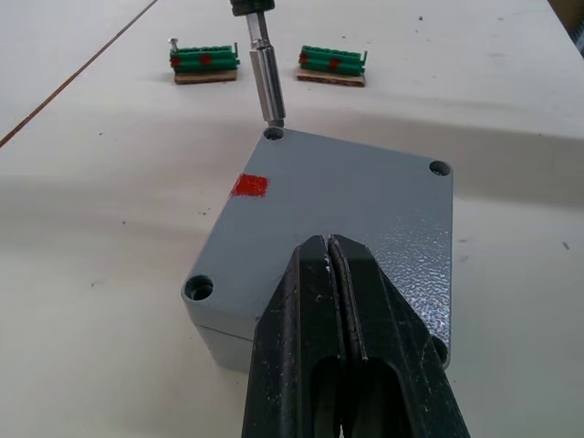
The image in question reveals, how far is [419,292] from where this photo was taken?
0.317ft

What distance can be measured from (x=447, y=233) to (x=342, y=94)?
0.17m

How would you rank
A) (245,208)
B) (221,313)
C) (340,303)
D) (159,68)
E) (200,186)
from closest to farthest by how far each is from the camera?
(340,303) < (221,313) < (245,208) < (200,186) < (159,68)

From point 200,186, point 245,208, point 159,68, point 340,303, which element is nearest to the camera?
point 340,303

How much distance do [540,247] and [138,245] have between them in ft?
0.65

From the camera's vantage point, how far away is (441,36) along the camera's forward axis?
320mm

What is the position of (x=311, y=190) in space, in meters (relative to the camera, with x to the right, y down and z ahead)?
(0.007, -0.010, 0.121)

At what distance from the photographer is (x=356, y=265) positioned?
0.08 metres

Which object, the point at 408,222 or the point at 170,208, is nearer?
the point at 408,222

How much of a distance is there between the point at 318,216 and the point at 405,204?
0.097 ft

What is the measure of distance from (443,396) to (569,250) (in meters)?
0.17

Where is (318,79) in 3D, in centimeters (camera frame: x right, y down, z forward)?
(2.0, -10.1, 26.2)

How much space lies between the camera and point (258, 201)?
11.9cm

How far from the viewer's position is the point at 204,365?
0.449 ft

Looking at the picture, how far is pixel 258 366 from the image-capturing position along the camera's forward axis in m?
0.06

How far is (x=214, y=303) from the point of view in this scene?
9.6 centimetres

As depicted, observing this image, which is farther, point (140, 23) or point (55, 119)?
point (140, 23)

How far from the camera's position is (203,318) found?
0.10m

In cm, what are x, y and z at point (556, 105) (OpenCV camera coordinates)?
(19.5, -8.4, 26.1)

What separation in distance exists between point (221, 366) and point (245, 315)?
5.3cm

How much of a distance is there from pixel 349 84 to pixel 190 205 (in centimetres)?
15.1

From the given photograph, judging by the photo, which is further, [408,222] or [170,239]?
[170,239]

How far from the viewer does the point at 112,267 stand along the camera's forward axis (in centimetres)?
16.2
